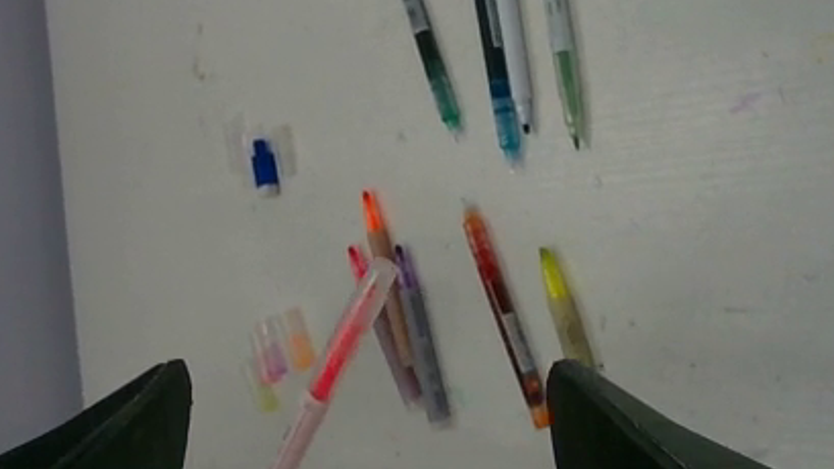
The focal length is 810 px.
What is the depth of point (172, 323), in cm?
67.6
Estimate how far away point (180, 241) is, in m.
0.657
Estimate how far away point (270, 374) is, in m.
0.572
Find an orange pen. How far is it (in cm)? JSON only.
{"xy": [380, 241], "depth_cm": 46.9}
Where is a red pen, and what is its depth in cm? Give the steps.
Location: (478, 237)
Endpoints: (466, 207), (546, 425)
Span in the image = sqrt((546 - 466)^2 + (425 - 207)^2) = 232 px
Physical span: about 11.7 cm
Distance = focal length * physical span / span in the image = 810 * 11.7 / 232 = 40.8 cm
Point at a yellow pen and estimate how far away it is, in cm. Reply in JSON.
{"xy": [569, 327], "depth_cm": 37.7}
